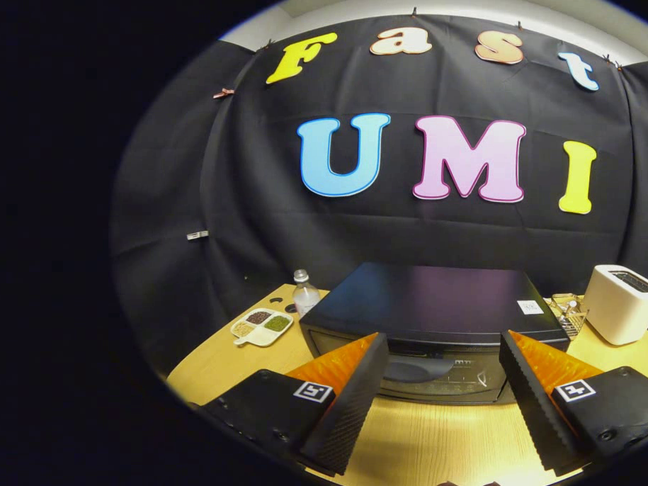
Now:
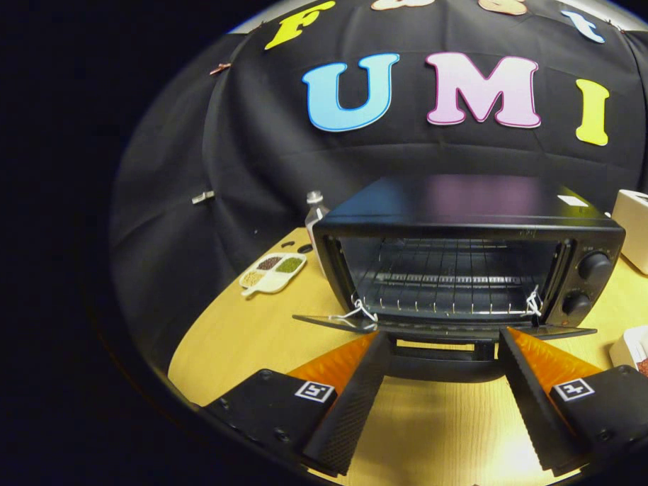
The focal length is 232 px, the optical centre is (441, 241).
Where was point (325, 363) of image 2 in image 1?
on the gripper
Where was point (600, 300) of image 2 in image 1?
hidden
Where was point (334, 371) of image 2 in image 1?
on the gripper
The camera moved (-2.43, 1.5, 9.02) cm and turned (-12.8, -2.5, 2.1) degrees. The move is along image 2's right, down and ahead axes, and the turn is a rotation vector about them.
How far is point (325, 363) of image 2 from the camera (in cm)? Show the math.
Match in image 1: it moves with the camera, so can't triangulate
Depth by eye ≈ 9.2 cm
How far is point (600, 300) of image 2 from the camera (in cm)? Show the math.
Match in image 1: hidden, so can't triangulate
Depth by eye ≈ 29.3 cm
